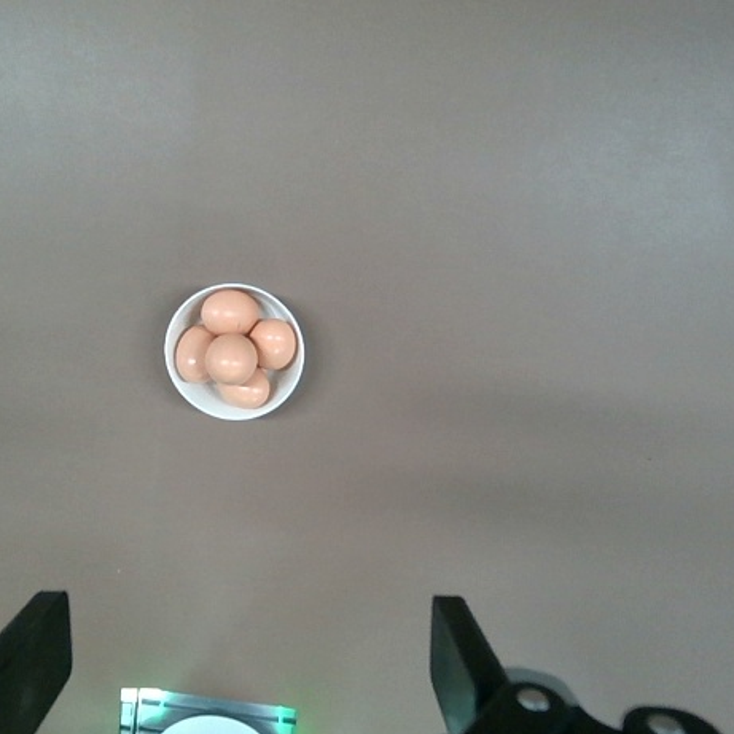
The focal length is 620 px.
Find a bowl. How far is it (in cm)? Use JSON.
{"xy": [203, 397], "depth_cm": 54.9}
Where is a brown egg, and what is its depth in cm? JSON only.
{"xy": [226, 311], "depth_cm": 51.8}
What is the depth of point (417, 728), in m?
0.687
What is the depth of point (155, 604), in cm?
65.1
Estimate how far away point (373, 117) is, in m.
0.521
